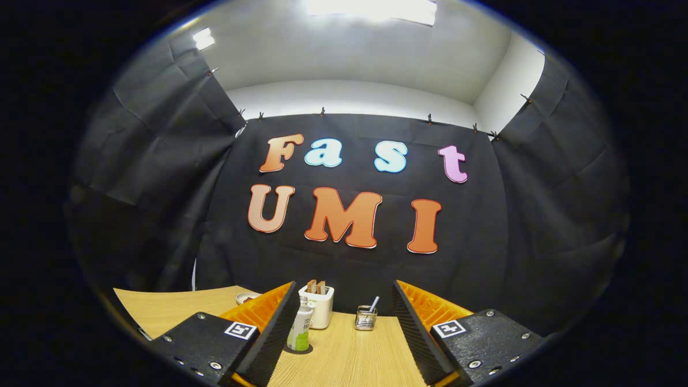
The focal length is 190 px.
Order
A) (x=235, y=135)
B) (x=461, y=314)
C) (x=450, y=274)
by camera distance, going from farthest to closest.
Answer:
(x=235, y=135) → (x=450, y=274) → (x=461, y=314)

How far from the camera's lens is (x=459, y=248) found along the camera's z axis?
0.780 m

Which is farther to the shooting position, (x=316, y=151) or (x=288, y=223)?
(x=316, y=151)

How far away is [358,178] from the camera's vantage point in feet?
3.364

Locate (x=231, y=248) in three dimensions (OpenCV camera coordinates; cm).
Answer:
(-68.8, 36.8, 96.0)

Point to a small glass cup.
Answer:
(365, 318)

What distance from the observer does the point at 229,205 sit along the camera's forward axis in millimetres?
1091

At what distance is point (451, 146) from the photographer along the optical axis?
108.0 centimetres

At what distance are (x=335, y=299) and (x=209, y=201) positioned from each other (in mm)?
1123

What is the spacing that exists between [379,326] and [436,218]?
0.649 metres

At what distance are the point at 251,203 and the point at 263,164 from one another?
0.331 m

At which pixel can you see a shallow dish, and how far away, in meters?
(244, 296), 0.680 meters

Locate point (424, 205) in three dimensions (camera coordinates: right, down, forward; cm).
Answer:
(41.2, 6.6, 90.3)

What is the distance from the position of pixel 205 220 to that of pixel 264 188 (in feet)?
1.794

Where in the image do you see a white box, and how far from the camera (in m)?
(320, 305), 0.529 m

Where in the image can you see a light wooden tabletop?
[353, 366]

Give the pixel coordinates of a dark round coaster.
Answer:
(308, 350)

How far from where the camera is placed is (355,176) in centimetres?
103.5

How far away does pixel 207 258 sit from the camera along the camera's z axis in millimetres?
930

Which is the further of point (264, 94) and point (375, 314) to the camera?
point (264, 94)

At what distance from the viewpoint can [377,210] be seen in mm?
918

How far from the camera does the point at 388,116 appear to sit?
1291 mm
